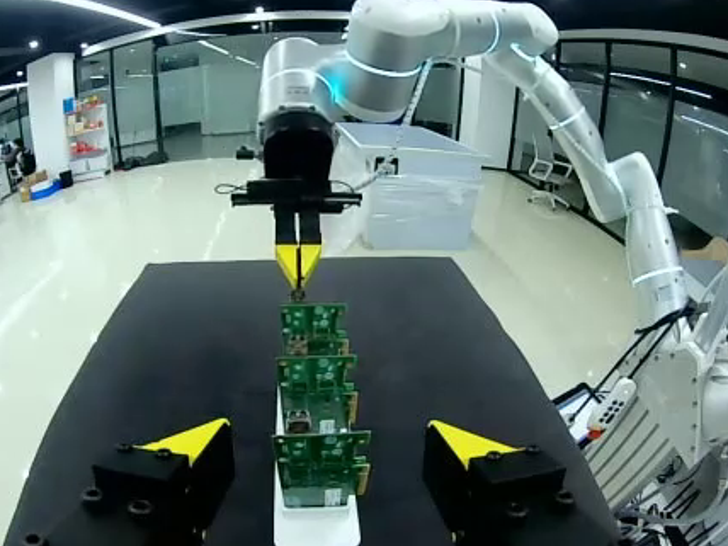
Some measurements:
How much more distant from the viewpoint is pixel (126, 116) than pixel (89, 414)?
Around 4.11 m.
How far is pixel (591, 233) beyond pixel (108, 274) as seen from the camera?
Around 1.55 m.
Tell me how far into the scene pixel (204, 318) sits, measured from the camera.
Around 0.55 m.
